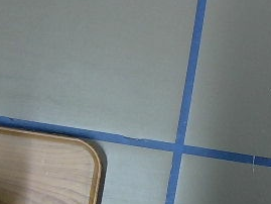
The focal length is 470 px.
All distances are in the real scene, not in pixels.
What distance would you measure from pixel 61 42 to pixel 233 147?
22.9 centimetres

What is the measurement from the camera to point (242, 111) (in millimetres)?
523

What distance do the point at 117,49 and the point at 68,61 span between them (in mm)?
57

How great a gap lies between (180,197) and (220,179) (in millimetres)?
50

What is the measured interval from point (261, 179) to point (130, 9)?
245mm

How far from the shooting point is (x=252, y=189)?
0.522 m

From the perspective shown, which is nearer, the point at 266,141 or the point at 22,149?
the point at 266,141

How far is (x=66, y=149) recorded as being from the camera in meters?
0.547

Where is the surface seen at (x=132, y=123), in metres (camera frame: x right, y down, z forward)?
(-0.003, 0.025, 0.539)

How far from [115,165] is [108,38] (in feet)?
0.476

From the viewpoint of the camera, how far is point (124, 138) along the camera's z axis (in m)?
0.540

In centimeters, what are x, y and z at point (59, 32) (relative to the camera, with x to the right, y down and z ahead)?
(-8.4, -7.8, 54.8)

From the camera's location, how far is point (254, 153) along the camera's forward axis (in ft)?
1.710

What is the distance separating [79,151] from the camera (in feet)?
1.788

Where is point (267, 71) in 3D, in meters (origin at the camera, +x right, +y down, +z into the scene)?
(0.150, -0.035, 0.518)

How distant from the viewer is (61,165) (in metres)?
0.548

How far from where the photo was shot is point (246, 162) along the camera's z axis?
52.3 centimetres

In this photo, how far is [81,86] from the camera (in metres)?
0.546

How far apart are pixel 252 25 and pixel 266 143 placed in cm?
13.6
